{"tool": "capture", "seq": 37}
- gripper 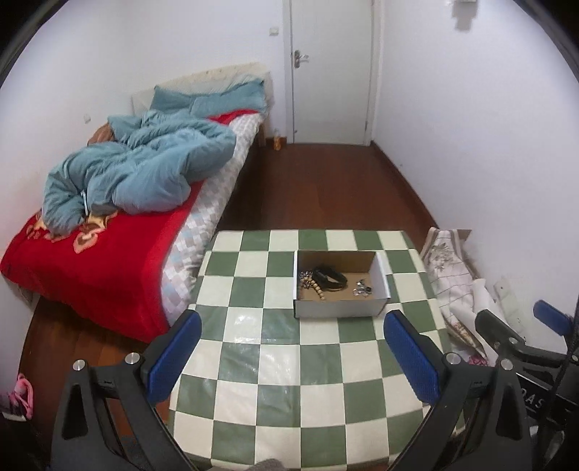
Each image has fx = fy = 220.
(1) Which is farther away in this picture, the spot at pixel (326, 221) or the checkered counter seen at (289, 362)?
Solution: The spot at pixel (326, 221) is more distant.
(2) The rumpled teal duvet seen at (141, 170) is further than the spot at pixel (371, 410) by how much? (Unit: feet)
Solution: Something like 0.9 feet.
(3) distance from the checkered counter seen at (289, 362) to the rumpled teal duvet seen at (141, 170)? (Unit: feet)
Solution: approx 2.2 feet
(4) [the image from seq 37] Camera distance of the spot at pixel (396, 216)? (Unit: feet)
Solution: 4.6 feet or so.
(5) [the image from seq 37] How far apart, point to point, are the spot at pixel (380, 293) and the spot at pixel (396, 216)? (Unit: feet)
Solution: Approximately 3.8 feet.
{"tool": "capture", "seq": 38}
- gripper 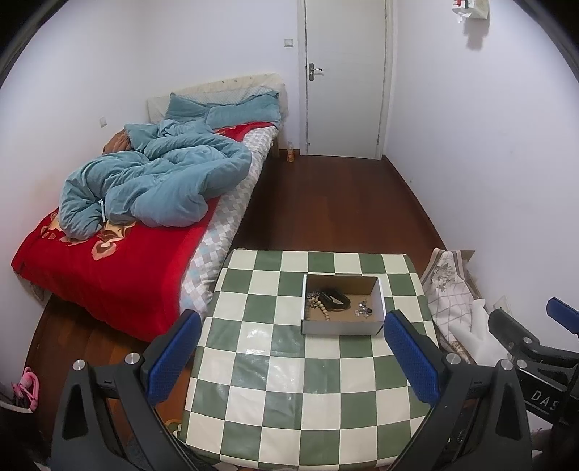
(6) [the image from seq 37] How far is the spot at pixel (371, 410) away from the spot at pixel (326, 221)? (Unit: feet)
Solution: Estimated: 3.7 feet.
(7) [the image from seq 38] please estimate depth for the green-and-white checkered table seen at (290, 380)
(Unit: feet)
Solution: Roughly 1.3 feet.
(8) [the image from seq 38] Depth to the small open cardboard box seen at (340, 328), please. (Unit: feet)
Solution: Approximately 1.5 feet.
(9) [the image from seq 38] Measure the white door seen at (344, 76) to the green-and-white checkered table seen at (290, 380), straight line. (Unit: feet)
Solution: I'd say 7.9 feet.
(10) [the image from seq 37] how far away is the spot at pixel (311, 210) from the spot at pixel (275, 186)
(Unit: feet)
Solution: It comes to 1.3 feet.
